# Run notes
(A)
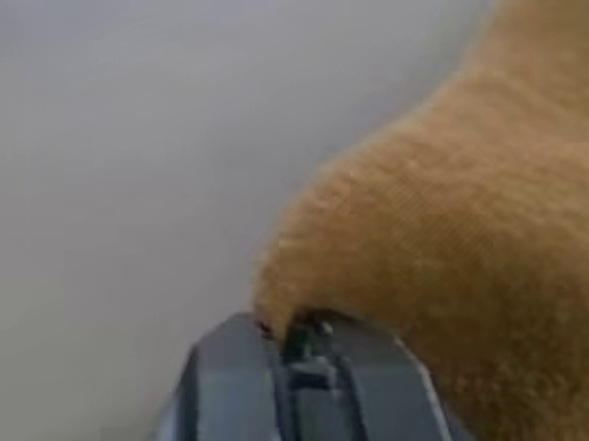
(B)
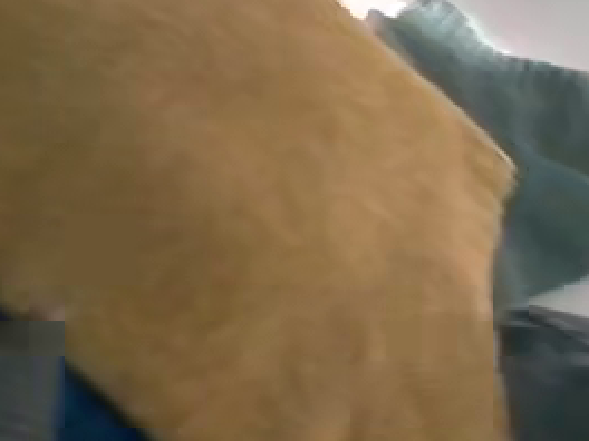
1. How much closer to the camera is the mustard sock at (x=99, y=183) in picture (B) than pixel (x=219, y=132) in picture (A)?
2.8 cm
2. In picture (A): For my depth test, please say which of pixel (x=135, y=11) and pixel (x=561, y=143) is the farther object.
Pixel (x=135, y=11)
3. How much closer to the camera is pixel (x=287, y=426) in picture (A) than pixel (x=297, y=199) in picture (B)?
5.6 cm
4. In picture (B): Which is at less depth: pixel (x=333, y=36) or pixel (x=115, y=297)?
Pixel (x=115, y=297)
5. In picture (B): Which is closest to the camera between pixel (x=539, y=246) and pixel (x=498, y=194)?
Pixel (x=498, y=194)
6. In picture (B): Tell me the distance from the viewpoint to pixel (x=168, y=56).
About 12.4 cm
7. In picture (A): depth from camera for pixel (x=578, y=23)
About 14.3 cm
